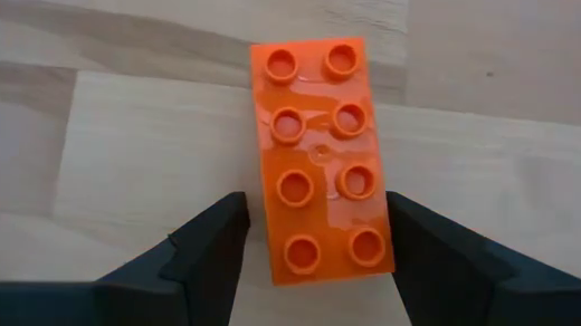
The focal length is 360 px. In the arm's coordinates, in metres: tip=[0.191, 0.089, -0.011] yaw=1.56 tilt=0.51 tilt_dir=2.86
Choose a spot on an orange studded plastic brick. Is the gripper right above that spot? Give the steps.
Orange studded plastic brick: pixel (323, 159)
Spot straight below the gripper: (306, 209)
Offset right in the image: about 0.001 m
Offset up in the image: about 0.014 m
Image right, in the arm's axes = (cos(yaw), sin(yaw)) = (cos(1.56), sin(1.56)) = (0.011, 1.000)
Image up, in the arm's axes = (-sin(yaw), cos(yaw)) = (-1.000, 0.011)
Move = offset right * image right + offset up * image up = 0.001 * (0.011, 1.000) + 0.014 * (-1.000, 0.011) = (-0.014, 0.001) m
Target = tip + move = (0.191, 0.089) + (-0.014, 0.001) = (0.177, 0.090) m
Distance to move = sqrt((-0.014)^2 + 0.001^2) = 0.014 m
Lined up (within 0.02 m)? 0.014 < 0.02, so yes
